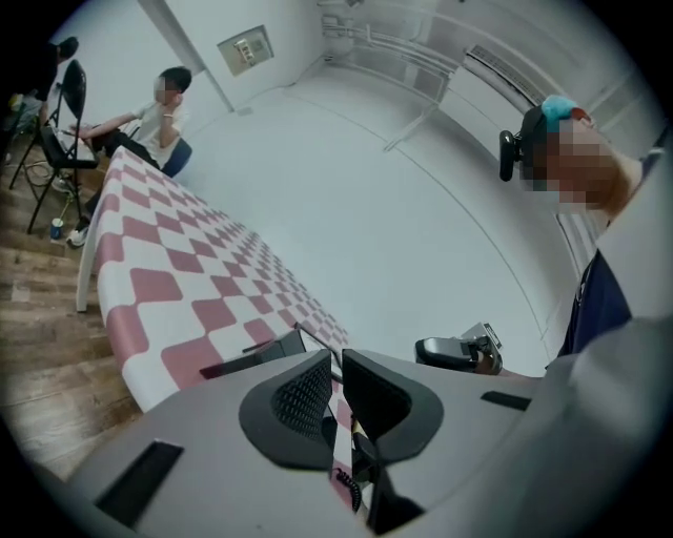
Query: Estimate depth: pixel <373, 264>. Answer in m. Digits only.
Result: 1.060
Query: Report the depth value at pixel <243, 219>. Answer in m. Digits only.
Result: 1.159
Query: Is pixel <342, 189> less than 0.74 m from the camera? Yes or no?
Result: no
Query: Camera-to-pixel <464, 331> range? Answer in m. Digits only.
Result: 0.963
